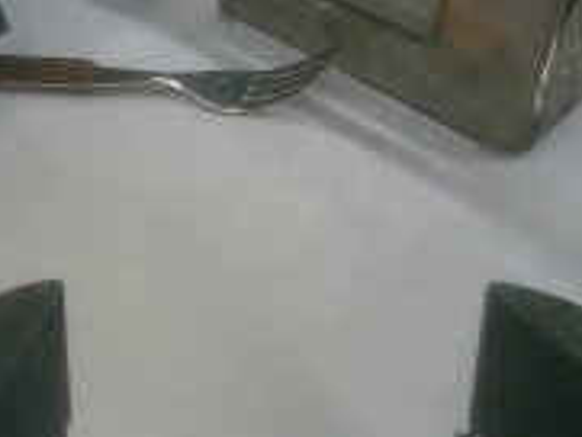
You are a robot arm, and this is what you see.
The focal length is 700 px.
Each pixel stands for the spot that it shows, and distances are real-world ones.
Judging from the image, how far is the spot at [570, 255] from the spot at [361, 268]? 6.0 cm
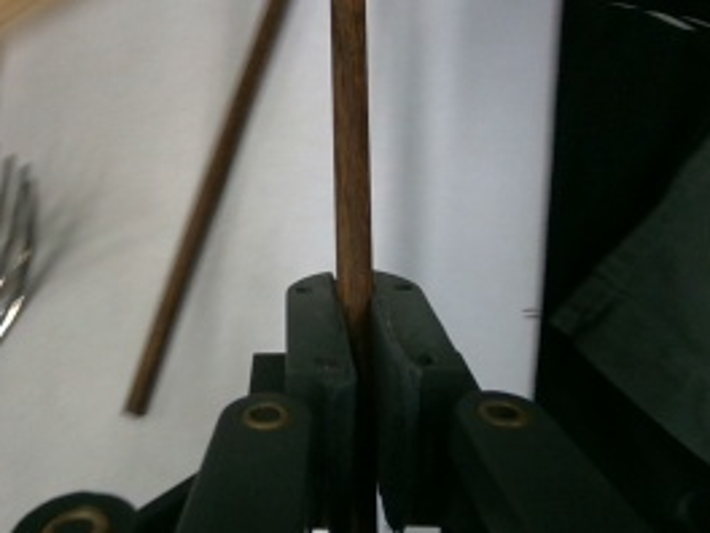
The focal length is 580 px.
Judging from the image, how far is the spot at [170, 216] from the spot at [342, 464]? 10.0 cm
